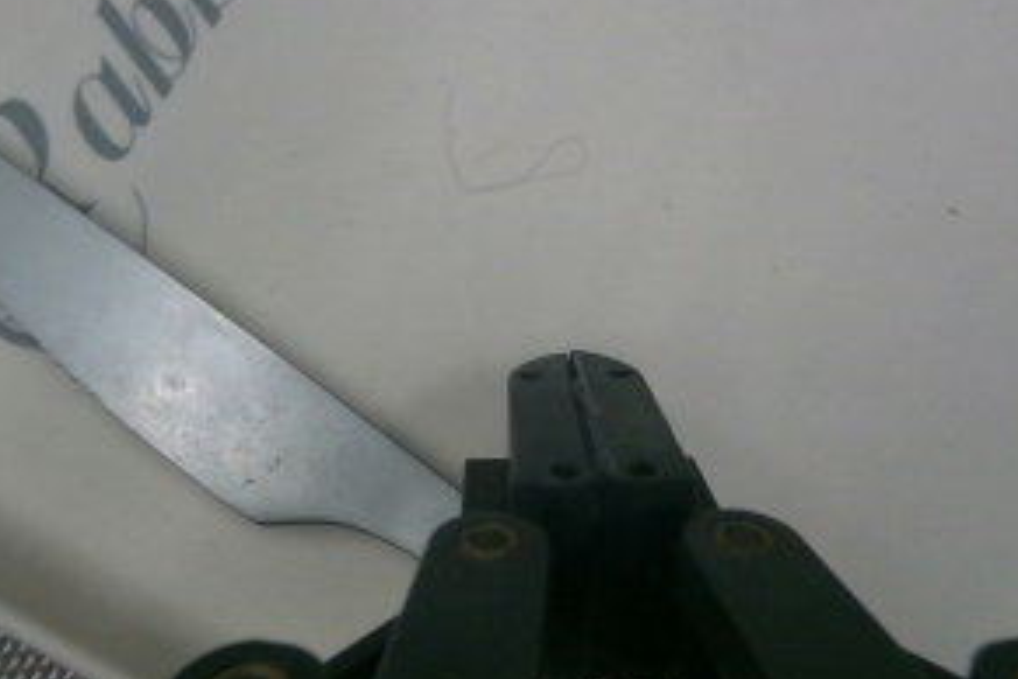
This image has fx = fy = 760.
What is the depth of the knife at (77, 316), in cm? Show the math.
Physical size ≈ 1.9 cm
Edges: (49, 356), (128, 249)
Apparent size = √((128 − 49)² + (356 − 249)²) = 133 px
Distance = focal length × physical size / apparent size = 760 × 1.9 / 133 = 10.9 cm
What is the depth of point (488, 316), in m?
0.114
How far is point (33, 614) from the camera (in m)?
0.101
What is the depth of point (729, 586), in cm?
6.4
